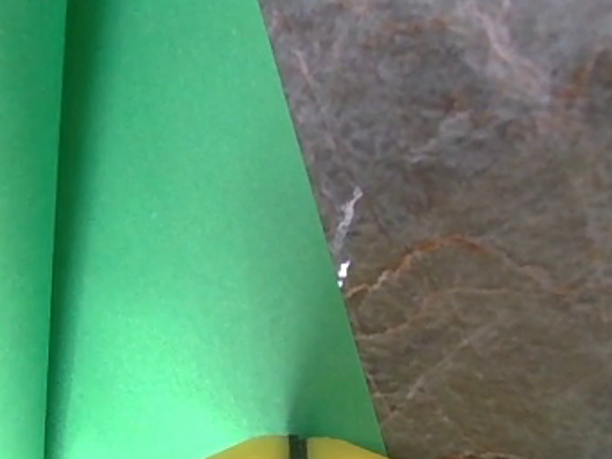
Input: Distance from camera: which is greater, the surface at (282, 183) or the surface at (110, 420)?
Output: The surface at (110, 420)
Input: Tell me how far it is between the surface at (282, 183) and the surface at (115, 334). In mm, please.
Output: 40 mm
Input: Depth to the surface at (591, 257), please. In mm, please.
Output: 61 mm
